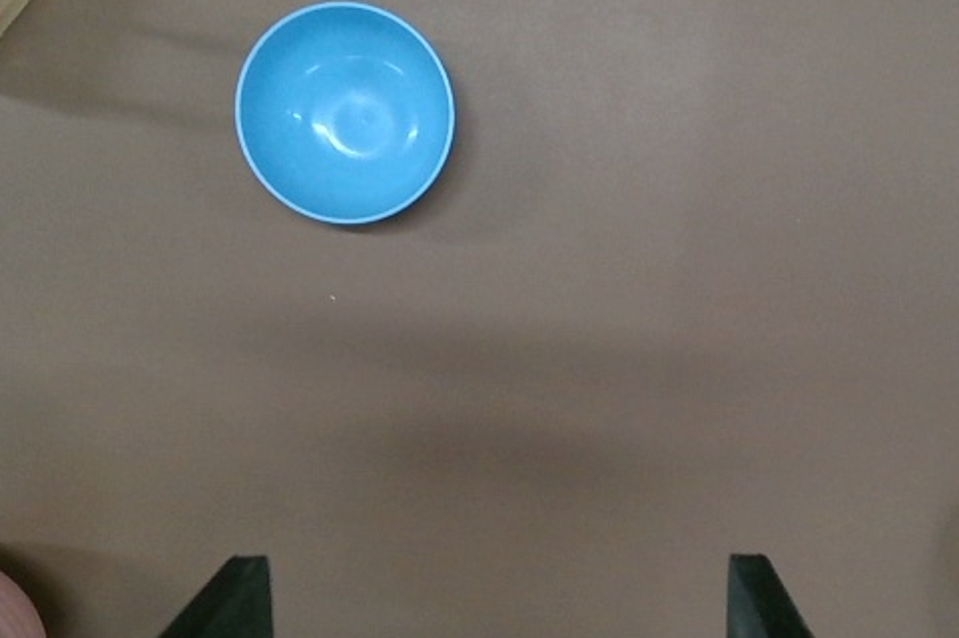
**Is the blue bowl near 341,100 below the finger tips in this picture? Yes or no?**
No.

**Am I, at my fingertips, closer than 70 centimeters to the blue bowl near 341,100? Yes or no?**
Yes.

